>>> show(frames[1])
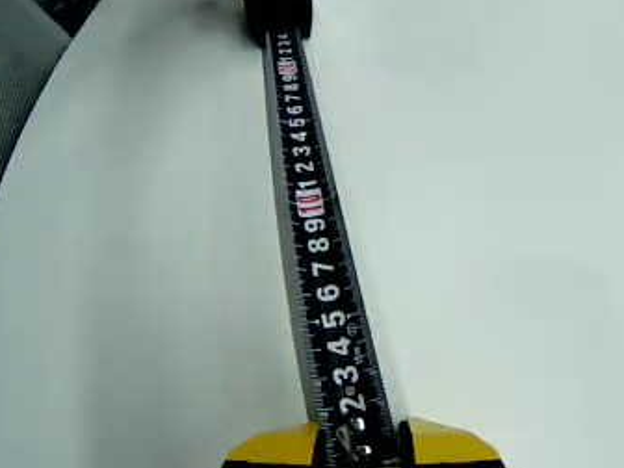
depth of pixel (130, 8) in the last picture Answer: 13.3 inches
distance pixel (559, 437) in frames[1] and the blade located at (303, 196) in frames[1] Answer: 5.6 inches
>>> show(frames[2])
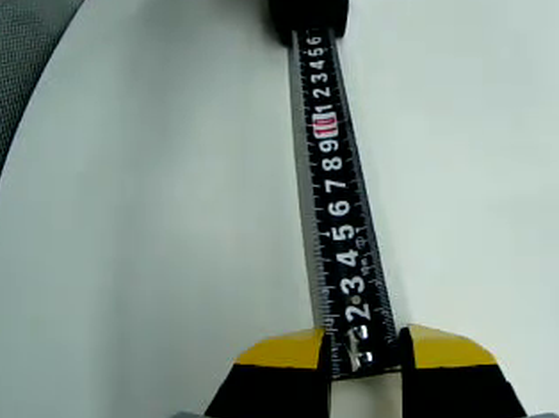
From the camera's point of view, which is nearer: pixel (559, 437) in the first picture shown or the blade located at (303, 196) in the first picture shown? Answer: pixel (559, 437) in the first picture shown
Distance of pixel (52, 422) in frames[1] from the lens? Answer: 5.3 inches
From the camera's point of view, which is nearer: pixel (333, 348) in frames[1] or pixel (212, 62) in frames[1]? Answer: pixel (333, 348) in frames[1]
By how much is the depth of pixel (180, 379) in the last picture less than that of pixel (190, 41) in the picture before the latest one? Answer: 5.2 inches
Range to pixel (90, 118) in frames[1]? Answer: 9.3 inches
